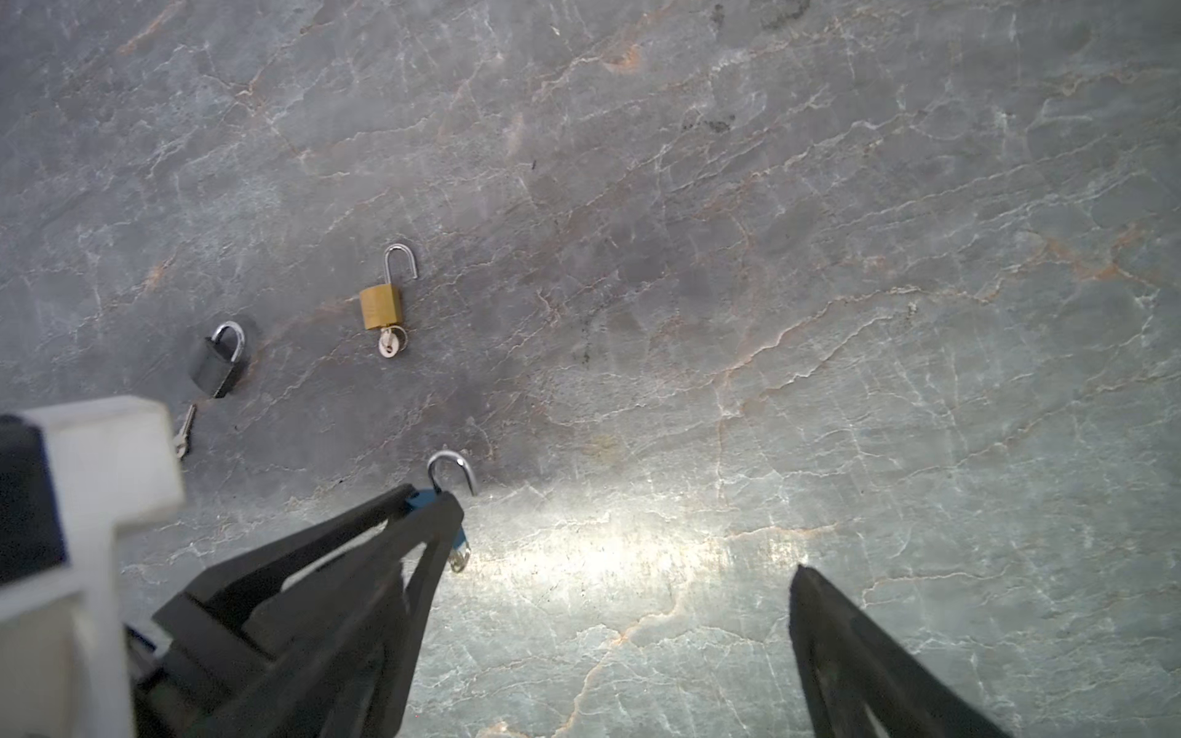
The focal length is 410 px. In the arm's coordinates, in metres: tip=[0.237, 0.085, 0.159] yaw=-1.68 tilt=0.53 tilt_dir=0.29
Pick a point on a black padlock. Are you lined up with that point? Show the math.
Black padlock: pixel (215, 365)
Going straight down, the gripper lands at: (649, 452)
Offset right in the picture: about -0.303 m
Offset up in the picture: about 0.047 m
Picture right, in the arm's axes = (cos(yaw), sin(yaw)) = (cos(-1.68), sin(-1.68)) = (-0.109, -0.994)
Picture up, in the arm's axes = (-sin(yaw), cos(yaw)) = (0.994, -0.109)
Move = offset right * picture right + offset up * picture up = -0.303 * (-0.109, -0.994) + 0.047 * (0.994, -0.109) = (0.080, 0.296) m
Goal = tip + move = (0.237, 0.085) + (0.080, 0.296) = (0.317, 0.381) m
Length of the move = sqrt(0.080^2 + 0.296^2) = 0.307 m
Lined up (within 0.02 m)? 0.307 >= 0.02, so no
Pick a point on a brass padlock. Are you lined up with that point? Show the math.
Brass padlock: pixel (383, 316)
Going straight down, the gripper lands at: (649, 452)
Offset right in the picture: about -0.167 m
Offset up in the picture: about 0.076 m
Picture right, in the arm's axes = (cos(yaw), sin(yaw)) = (cos(-1.68), sin(-1.68)) = (-0.109, -0.994)
Picture up, in the arm's axes = (-sin(yaw), cos(yaw)) = (0.994, -0.109)
Move = offset right * picture right + offset up * picture up = -0.167 * (-0.109, -0.994) + 0.076 * (0.994, -0.109) = (0.094, 0.158) m
Goal = tip + move = (0.237, 0.085) + (0.094, 0.158) = (0.331, 0.243) m
Length of the move = sqrt(0.094^2 + 0.158^2) = 0.184 m
Lined up (within 0.02 m)? 0.184 >= 0.02, so no
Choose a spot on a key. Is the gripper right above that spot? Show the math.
Key: pixel (186, 426)
Going straight down, the gripper lands at: (649, 452)
Offset right in the picture: about -0.345 m
Offset up in the picture: about 0.003 m
Picture right, in the arm's axes = (cos(yaw), sin(yaw)) = (cos(-1.68), sin(-1.68)) = (-0.109, -0.994)
Picture up, in the arm's axes = (-sin(yaw), cos(yaw)) = (0.994, -0.109)
Move = offset right * picture right + offset up * picture up = -0.345 * (-0.109, -0.994) + 0.003 * (0.994, -0.109) = (0.041, 0.343) m
Goal = tip + move = (0.237, 0.085) + (0.041, 0.343) = (0.278, 0.428) m
Length of the move = sqrt(0.041^2 + 0.343^2) = 0.345 m
Lined up (within 0.02 m)? 0.345 >= 0.02, so no
